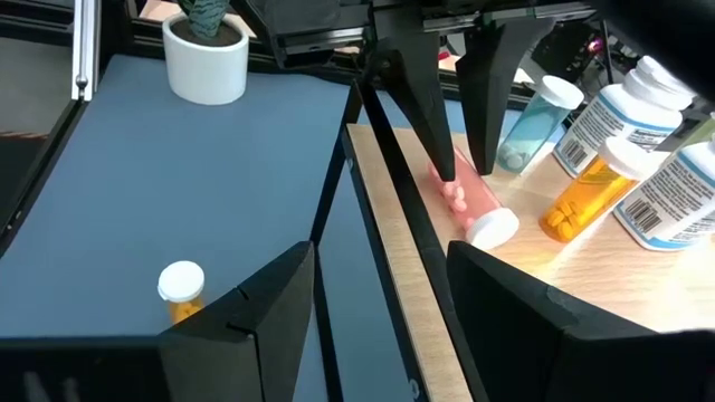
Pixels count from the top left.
The arm's lateral step to align the jaws with the yellowish bottle at (623, 165) is 11.6 cm to the right.
The approach-axis offset between the TCP and the white-capped bottle at (666, 211) is 9.8 cm.
Moving straight along its axis, the tool tip reaches the level of the pinkish bottle at (487, 221) after 6.9 cm.
To be level with the yellowish bottle at (623, 165), the gripper must still advance 6.7 cm.
Lining the jaws up with the white cap at (180, 286) requires a translation of 11.8 cm to the left and 7.5 cm down.
